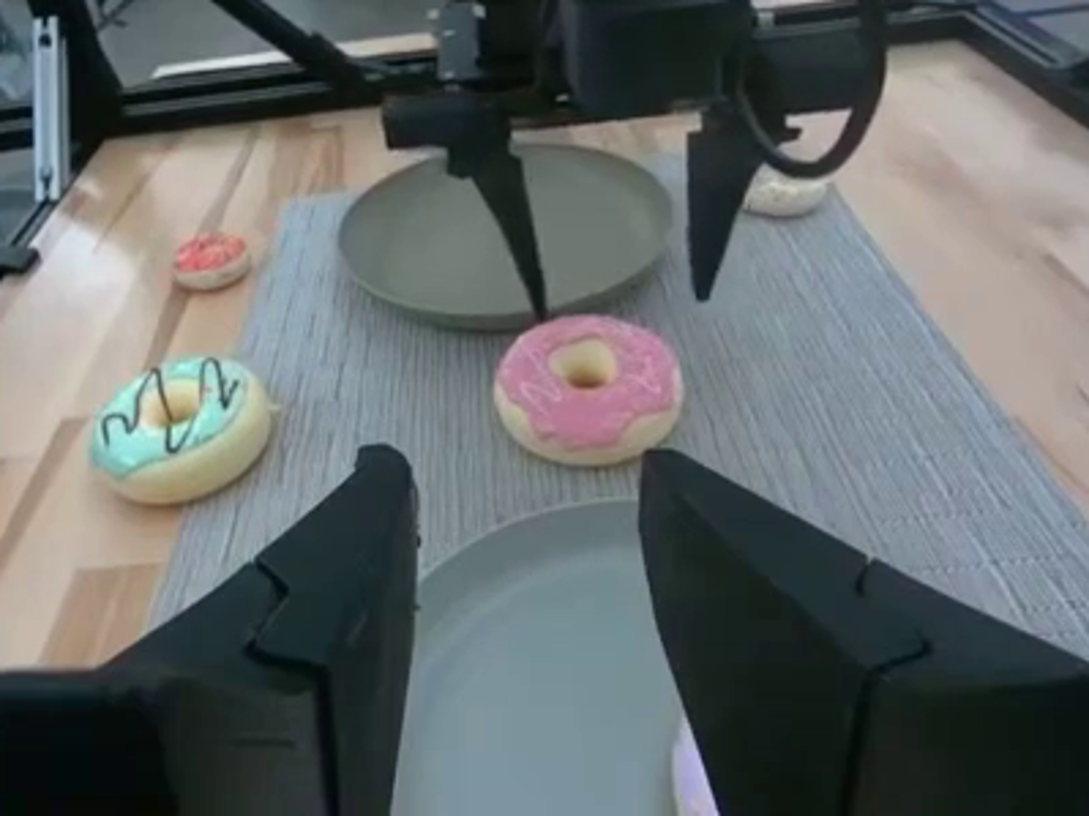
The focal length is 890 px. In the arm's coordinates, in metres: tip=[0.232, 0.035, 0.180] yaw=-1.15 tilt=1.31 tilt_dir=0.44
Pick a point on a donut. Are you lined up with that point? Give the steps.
Donut: at (590, 383)
Spot straight below the gripper: below the image
Offset right in the image ≈ 0.041 m
Offset up in the image ≈ 0.240 m
Image right, in the arm's axes = (cos(yaw), sin(yaw)) = (cos(-1.15), sin(-1.15)) = (0.408, -0.913)
Image up, in the arm's axes = (-sin(yaw), cos(yaw)) = (0.913, 0.408)
Move = offset right × image right + offset up × image up = 0.041 × (0.408, -0.913) + 0.240 × (0.913, 0.408) = (0.236, 0.060) m
Target = tip + move = (0.232, 0.035) + (0.236, 0.060) = (0.468, 0.095) m
Length of the move = √(0.236² + 0.060²) = 0.244 m
Lined up (within 0.02 m)? 0.244 ≥ 0.02, so no
